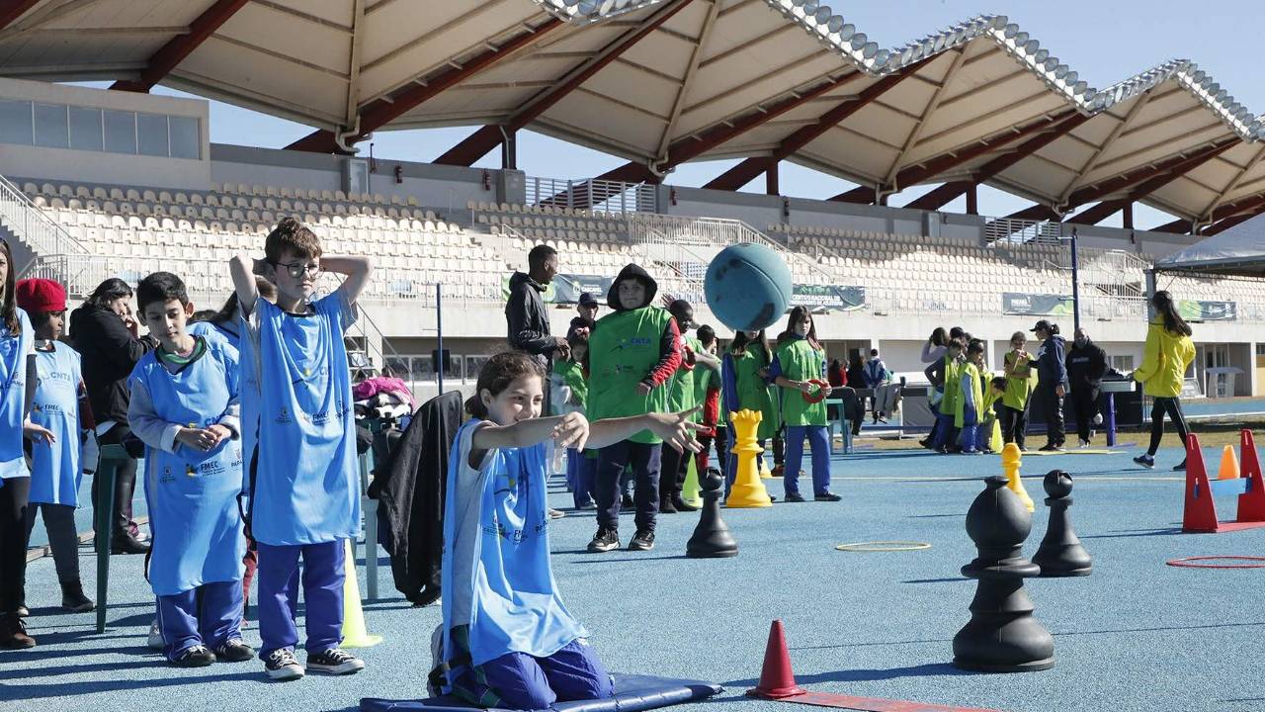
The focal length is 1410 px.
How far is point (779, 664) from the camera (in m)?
4.531
